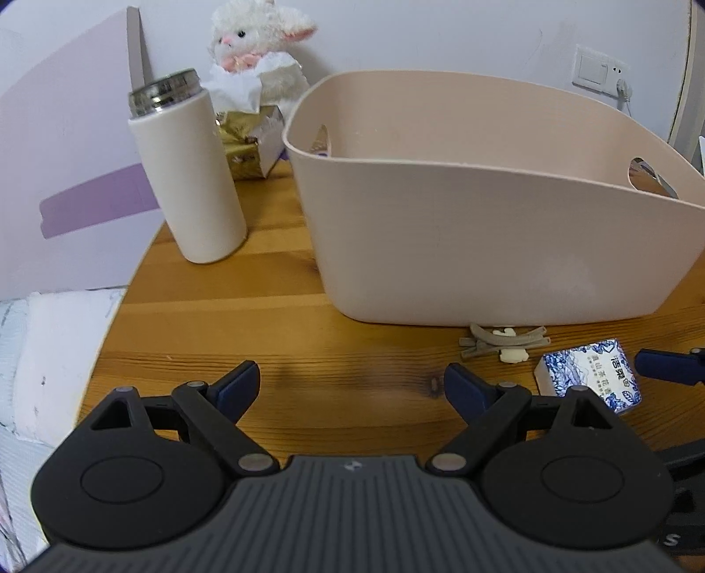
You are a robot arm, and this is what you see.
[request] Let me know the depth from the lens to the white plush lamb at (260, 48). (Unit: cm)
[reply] I'd say 34.7 cm.
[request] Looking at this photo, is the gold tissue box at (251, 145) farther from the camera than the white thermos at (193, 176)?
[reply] yes
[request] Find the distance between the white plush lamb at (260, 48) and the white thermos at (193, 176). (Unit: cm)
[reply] They're about 27.9 cm apart.
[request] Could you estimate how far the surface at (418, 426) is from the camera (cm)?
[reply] Around 16.6 cm.
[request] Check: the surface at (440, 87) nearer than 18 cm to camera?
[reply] no
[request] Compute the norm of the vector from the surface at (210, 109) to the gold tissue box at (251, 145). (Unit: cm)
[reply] My estimate is 13.5 cm.
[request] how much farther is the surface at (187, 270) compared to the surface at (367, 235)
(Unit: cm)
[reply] Roughly 11.8 cm farther from the camera.
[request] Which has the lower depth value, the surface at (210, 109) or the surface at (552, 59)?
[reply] I'd say the surface at (210, 109).
